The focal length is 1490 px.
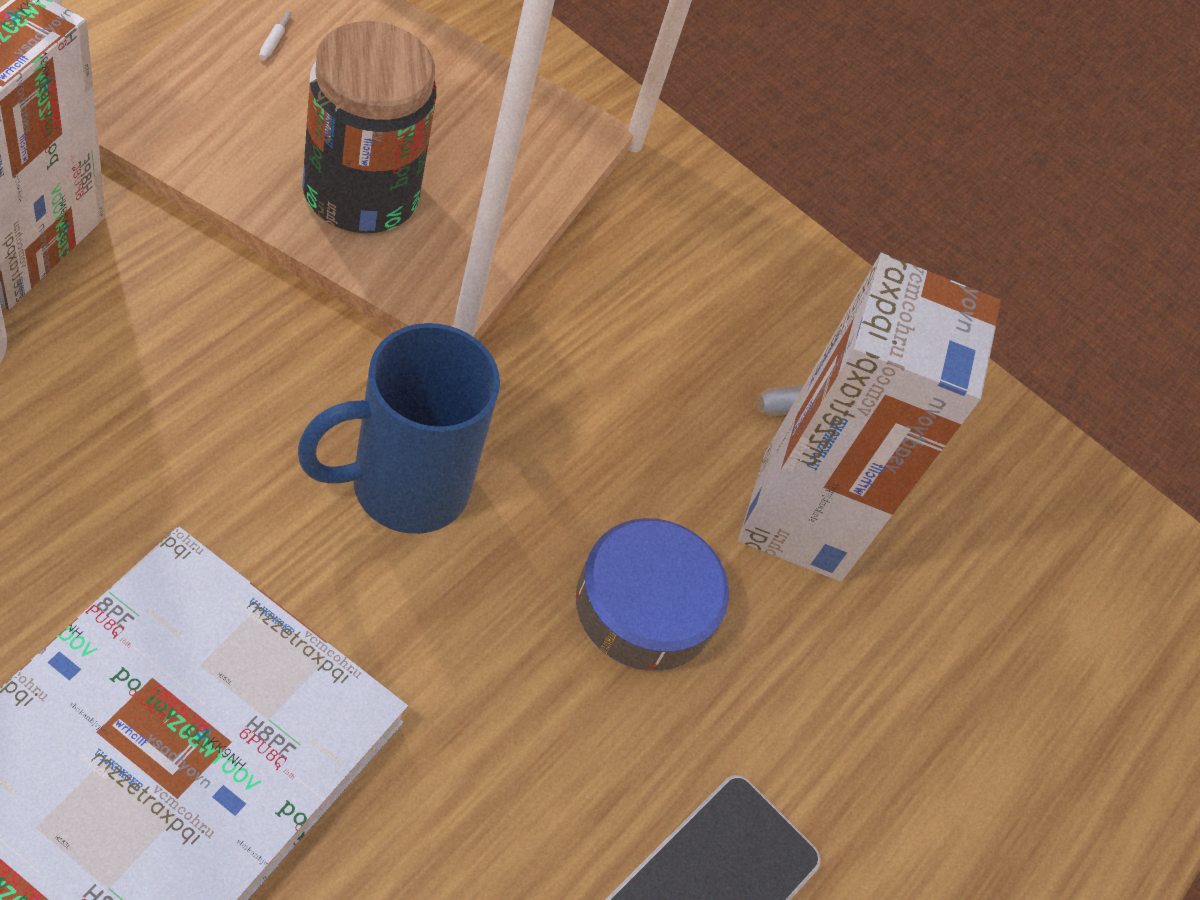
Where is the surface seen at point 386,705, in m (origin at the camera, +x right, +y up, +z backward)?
(-0.113, -0.135, -0.784)

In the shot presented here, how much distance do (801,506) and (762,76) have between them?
4.400 feet

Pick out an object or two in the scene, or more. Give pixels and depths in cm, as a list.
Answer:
- mug [403, 452]: 79.8 cm
- can [651, 594]: 84.2 cm

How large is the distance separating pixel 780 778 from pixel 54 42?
22.17 inches

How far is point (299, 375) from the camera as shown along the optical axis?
91.1 centimetres

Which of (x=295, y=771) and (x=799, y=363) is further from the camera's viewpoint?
(x=799, y=363)

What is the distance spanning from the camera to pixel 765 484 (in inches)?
34.92

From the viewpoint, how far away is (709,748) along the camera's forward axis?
838 millimetres

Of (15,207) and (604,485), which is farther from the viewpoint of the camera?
(604,485)

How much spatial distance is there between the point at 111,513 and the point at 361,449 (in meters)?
0.145

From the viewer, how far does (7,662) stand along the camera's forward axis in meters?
0.779

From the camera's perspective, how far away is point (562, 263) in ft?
3.288

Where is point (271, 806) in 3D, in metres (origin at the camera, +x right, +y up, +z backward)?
(-0.164, -0.178, -0.744)

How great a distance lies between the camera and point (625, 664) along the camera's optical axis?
2.785 ft

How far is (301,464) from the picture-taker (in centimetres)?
82.1

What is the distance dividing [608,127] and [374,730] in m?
0.485

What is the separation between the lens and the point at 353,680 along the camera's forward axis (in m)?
0.788

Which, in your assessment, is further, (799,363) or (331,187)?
(799,363)
